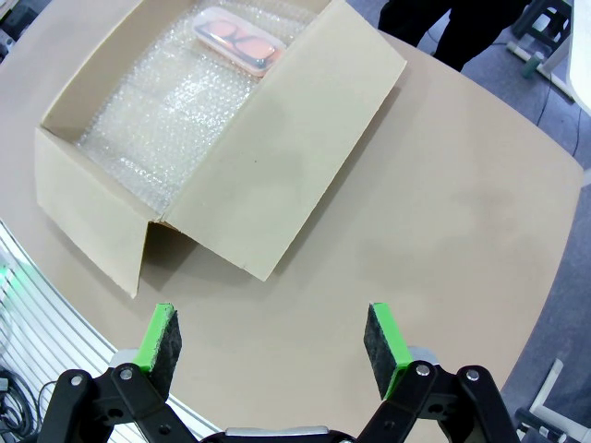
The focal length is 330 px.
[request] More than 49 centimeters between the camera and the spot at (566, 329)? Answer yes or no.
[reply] yes
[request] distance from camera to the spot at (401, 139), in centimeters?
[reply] 41.2 centimeters
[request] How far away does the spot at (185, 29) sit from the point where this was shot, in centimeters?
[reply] 44.5 centimeters
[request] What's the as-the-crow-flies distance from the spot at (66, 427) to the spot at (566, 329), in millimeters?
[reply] 1764 millimeters
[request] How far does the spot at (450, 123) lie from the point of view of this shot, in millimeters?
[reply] 413 millimeters
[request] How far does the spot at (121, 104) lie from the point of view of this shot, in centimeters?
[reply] 43.0 centimeters
